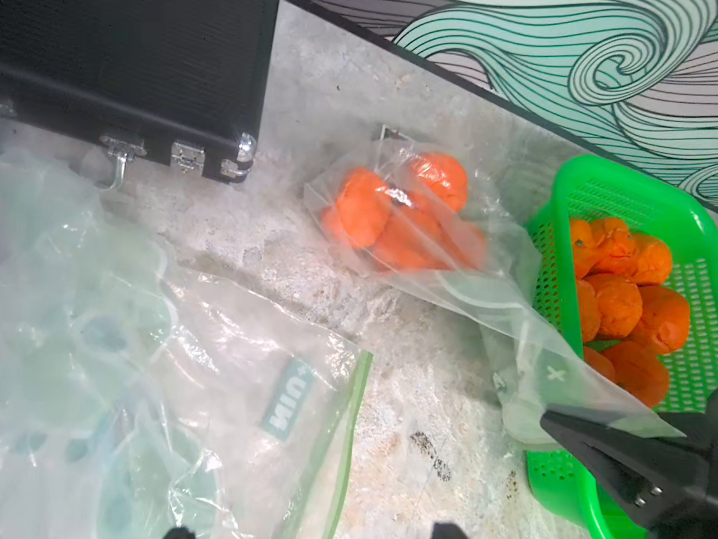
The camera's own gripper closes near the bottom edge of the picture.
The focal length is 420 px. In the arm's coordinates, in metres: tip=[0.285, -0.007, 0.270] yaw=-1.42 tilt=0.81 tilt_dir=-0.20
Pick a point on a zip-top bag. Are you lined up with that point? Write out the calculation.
Zip-top bag: pixel (402, 225)
Spot straight below the gripper: (201, 463)
Offset right in the picture ≈ 0.164 m
Offset up in the picture ≈ 0.196 m
Picture right, in the arm's axes = (cos(yaw), sin(yaw)) = (cos(-1.42), sin(-1.42)) = (0.150, -0.989)
Picture up, in the arm's axes = (-sin(yaw), cos(yaw)) = (0.989, 0.150)
Move = offset right × picture right + offset up × picture up = 0.164 × (0.150, -0.989) + 0.196 × (0.989, 0.150) = (0.218, -0.133) m
New position = tip + move = (0.285, -0.007) + (0.218, -0.133) = (0.503, -0.140) m
Distance to move = √(0.218² + (-0.133)²) = 0.255 m
Lined up (within 0.02 m)? 0.255 ≥ 0.02, so no
